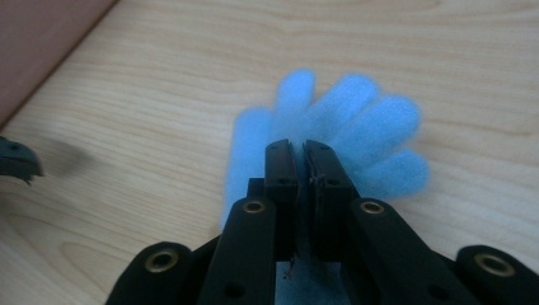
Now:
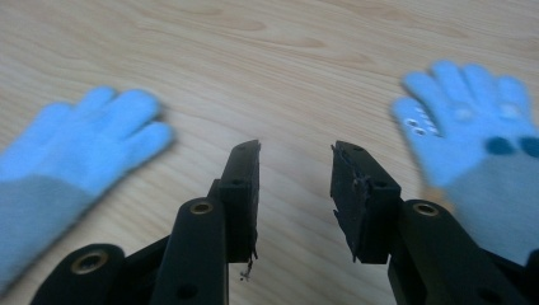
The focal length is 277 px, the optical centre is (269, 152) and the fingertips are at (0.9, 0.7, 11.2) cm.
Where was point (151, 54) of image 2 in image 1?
[320, 58]
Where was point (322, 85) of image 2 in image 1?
out of view
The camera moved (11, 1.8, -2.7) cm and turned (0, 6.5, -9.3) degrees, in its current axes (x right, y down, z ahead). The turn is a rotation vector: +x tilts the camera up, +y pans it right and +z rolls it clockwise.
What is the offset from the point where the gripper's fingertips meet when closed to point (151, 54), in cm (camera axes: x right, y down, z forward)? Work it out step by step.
Same point in image 1: (320, 58)
Lens distortion: small
Corrected for the turn = (320, 58) rotated by (0, -6.5, 9.3) degrees = (302, 66)
Disparity in x = 302 - 151 = 151 px
Pixels from centre = 302 - 269 = 33 px
Depth = (focal length * move right - pixels from centre * move ahead) / disparity = (277 * 11 - 33 * (-2.7)) / 151 = (3047 - (-89.1)) / 151 = 3136.1 / 151 = 20.8 cm
Right of the camera = (x - centre x) * depth / focal length = (151 - 269) * 20.8 / 277 = -8.9 cm
Down from the camera = (y - centre y) * depth / focal length = (54 - 152) * 20.8 / 277 = -7.4 cm
From the fingertips = (right, down, depth) - fingertips = (-8.9, -7.4, 20.8) - (0.9, 0.7, 11.2) = (-9.8, -8.1, 9.6) cm
If I closed now, would that point be between the fingertips? no
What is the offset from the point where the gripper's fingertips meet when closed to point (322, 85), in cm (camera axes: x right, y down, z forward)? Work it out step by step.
Same point in image 1: out of view, so can't triangulate
Depth ≈ 18.9 cm
Right of the camera = (x - centre x) * depth / focal length = (322 - 269) * 18.9 / 277 = 3.6 cm
Down from the camera = (y - centre y) * depth / focal length = (85 - 152) * 18.9 / 277 = -4.6 cm
From the fingertips = (right, down, depth) - fingertips = (3.6, -4.6, 18.9) - (0.9, 0.7, 11.2) = (2.7, -5.3, 7.7) cm
If I closed now, would that point be between the fingertips? no
